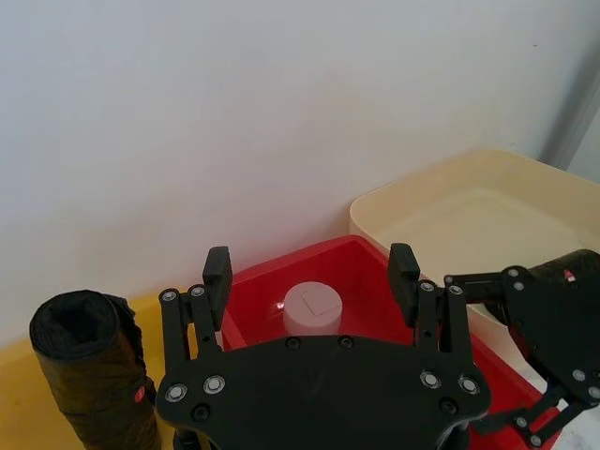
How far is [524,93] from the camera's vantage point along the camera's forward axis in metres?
0.624

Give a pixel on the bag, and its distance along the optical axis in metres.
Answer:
(88, 365), 0.183 metres

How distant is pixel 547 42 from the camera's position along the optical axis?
58.2 centimetres

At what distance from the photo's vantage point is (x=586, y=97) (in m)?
0.785

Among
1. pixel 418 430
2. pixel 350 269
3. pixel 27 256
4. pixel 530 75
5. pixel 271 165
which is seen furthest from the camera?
pixel 530 75

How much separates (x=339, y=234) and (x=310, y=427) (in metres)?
0.406

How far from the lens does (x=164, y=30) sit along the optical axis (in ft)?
0.801

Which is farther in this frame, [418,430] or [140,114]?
[140,114]

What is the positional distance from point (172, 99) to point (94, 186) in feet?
0.272

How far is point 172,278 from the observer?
0.340 m

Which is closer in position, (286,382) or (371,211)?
(286,382)

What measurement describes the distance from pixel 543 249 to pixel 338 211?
0.324 m

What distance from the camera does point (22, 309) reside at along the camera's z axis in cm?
26.2

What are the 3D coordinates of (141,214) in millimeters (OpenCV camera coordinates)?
(-125, -10, 292)

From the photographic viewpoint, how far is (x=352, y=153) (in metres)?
0.431

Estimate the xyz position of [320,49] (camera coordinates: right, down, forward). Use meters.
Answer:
(0.019, -0.161, 0.335)

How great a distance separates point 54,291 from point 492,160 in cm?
64.3

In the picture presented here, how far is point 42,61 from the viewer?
21.0 cm
